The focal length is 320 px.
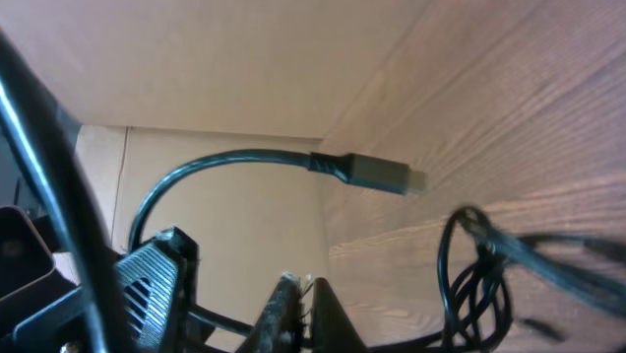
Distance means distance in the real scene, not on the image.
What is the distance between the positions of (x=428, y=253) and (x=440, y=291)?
0.071m

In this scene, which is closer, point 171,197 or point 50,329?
point 50,329

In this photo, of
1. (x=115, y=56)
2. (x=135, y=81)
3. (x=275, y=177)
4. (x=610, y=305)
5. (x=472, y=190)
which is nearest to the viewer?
(x=610, y=305)

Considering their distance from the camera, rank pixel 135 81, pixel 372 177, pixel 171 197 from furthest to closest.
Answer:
pixel 171 197, pixel 135 81, pixel 372 177

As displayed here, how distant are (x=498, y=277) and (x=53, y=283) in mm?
472

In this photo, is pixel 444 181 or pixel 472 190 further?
pixel 444 181

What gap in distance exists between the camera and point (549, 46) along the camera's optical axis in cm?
36.5

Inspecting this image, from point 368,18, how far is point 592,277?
1.694 ft

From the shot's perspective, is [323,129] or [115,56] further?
[323,129]

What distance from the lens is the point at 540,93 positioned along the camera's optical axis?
1.230 feet

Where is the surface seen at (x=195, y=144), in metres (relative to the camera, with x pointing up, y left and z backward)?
(0.111, 0.408, -1.102)

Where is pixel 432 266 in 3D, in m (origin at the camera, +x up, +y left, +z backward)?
(-0.159, -0.211, -0.565)

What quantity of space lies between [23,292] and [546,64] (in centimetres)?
49.9

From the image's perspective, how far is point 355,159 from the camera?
11.1 cm

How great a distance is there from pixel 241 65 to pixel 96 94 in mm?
382

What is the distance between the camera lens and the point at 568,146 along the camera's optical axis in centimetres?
34.7

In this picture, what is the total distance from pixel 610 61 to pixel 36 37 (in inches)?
33.92

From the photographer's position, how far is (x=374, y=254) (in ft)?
2.531

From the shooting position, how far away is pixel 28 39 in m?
0.589

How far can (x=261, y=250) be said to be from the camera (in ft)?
3.464

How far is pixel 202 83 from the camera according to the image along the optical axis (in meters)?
0.764

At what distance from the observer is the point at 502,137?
0.425 metres

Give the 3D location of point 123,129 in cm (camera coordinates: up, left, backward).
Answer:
(15.8, 64.0, -106.6)
